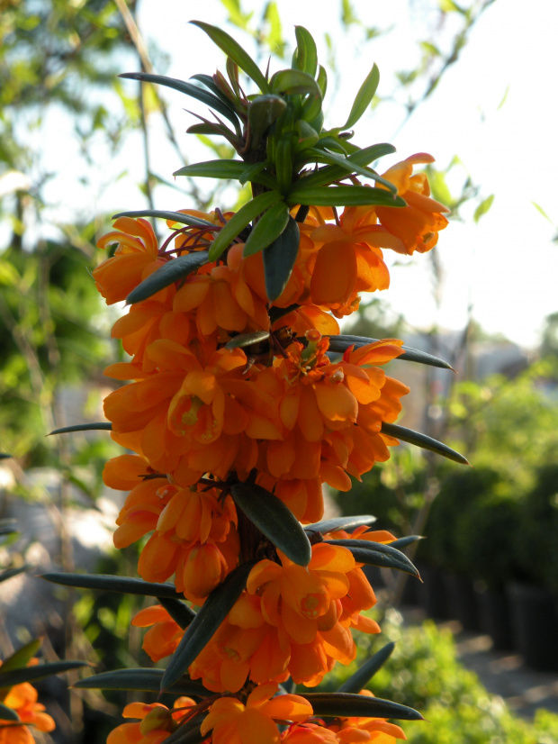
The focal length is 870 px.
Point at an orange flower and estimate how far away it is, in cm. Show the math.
Position in the image: (416, 211)
Edges: (409, 157), (411, 254)
Apparent span = sqrt((411 - 409)^2 + (254 - 157)^2) = 97 px
Physical span: about 1.5 cm
Distance from the camera = focal length * physical span / apparent span = 870 * 1.5 / 97 = 13.5 cm
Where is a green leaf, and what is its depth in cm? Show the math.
Position in the image: (114, 584)
Edges: (40, 575), (181, 594)
Apparent span = sqrt((181 - 40)^2 + (594 - 575)^2) = 142 px
Physical span: about 2.5 cm
Distance from the camera = focal length * physical span / apparent span = 870 * 2.5 / 142 = 15.3 cm
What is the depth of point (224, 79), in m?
0.14
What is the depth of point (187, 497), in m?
0.13
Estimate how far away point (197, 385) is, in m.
0.12
